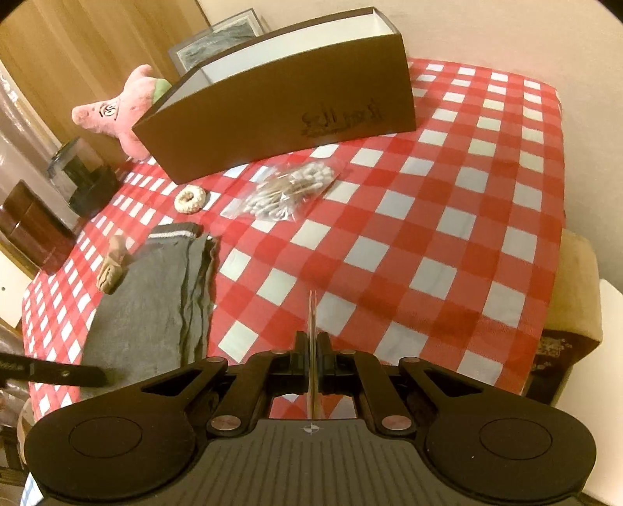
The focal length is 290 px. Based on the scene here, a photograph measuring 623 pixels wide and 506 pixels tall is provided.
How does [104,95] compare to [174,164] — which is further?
[104,95]

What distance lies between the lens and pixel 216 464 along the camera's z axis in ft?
0.141

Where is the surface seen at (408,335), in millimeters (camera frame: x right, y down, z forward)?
(63, 43, 177)

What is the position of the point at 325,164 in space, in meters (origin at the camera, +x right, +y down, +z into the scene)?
(0.016, -0.114, 0.299)

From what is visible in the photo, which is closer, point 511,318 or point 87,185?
point 511,318

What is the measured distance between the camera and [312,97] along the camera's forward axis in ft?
0.867

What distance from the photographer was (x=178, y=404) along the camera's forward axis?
6.0cm

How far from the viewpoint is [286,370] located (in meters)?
0.093

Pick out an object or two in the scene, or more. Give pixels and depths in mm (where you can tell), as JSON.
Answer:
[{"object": "cream knitted ring", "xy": [190, 199]}, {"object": "pink plush toy", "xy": [117, 108], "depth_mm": 439}, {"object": "thin flat transparent sheet", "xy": [313, 311]}, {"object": "red-and-white checked tablecloth", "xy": [447, 217], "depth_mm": 214}, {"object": "tan sock", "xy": [110, 272]}, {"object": "brown box", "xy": [280, 113], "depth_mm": 283}]

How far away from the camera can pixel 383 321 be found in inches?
7.44

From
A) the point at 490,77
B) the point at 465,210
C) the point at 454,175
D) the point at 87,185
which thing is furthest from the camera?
the point at 87,185

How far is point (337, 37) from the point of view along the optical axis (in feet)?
1.219

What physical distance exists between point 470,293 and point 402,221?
82 millimetres

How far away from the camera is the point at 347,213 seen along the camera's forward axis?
0.825 feet

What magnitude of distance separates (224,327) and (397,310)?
0.449ft

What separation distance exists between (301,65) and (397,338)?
25.7cm

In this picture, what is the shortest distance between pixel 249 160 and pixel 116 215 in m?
0.284

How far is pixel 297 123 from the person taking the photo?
0.967 ft
